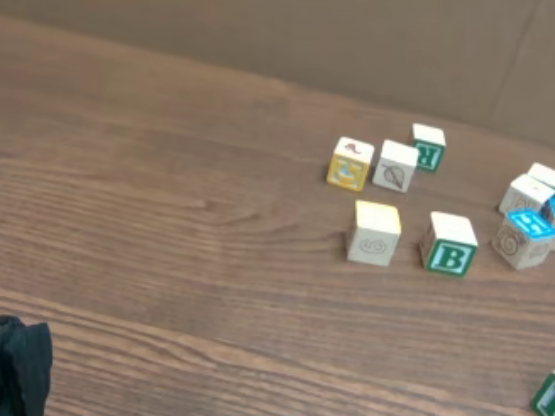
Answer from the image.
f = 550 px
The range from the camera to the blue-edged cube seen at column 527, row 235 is 40.5 cm.
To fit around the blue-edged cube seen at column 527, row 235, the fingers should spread 3.7 cm.
